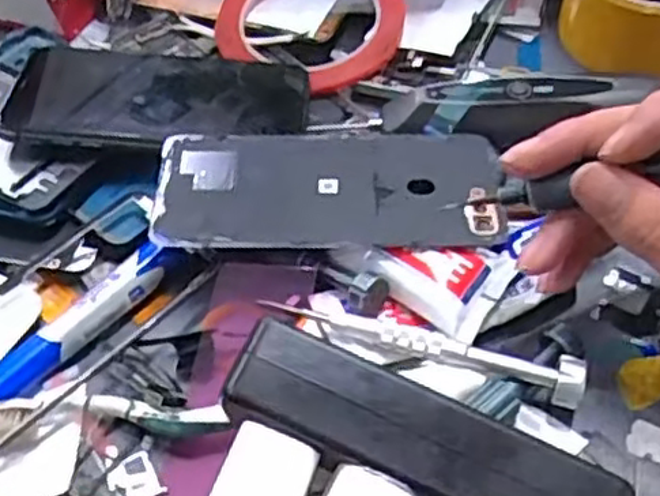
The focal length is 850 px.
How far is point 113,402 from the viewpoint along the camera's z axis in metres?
0.336

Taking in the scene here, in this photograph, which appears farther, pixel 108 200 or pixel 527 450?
pixel 108 200

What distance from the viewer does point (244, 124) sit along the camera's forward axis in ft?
1.341

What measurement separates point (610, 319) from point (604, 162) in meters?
0.097

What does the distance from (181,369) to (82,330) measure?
46mm

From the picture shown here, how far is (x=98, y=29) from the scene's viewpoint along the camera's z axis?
1.669 feet

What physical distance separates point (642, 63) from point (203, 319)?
11.30 inches

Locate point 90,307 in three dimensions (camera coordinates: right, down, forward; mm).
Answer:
(-100, 24, 358)

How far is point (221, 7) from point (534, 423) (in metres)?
0.293

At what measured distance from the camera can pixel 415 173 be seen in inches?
15.04

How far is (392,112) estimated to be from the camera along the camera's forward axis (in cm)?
42.5

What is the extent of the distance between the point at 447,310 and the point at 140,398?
12.7cm

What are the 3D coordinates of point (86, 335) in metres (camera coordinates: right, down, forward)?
(-0.102, 0.036, 0.358)

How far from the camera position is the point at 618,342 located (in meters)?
0.359

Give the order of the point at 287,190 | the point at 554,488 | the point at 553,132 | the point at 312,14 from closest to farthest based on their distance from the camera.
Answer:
the point at 554,488 → the point at 553,132 → the point at 287,190 → the point at 312,14

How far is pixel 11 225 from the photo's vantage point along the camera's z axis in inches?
15.58

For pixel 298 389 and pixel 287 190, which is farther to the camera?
pixel 287 190

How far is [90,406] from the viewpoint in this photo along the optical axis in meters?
0.340

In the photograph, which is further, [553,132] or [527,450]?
[553,132]

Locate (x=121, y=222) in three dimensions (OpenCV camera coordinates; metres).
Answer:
(-0.098, -0.012, 0.401)

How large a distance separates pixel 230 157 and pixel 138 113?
6.2 centimetres

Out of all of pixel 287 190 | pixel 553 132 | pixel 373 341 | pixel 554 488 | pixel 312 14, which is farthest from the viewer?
pixel 312 14

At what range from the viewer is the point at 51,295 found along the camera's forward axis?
386mm
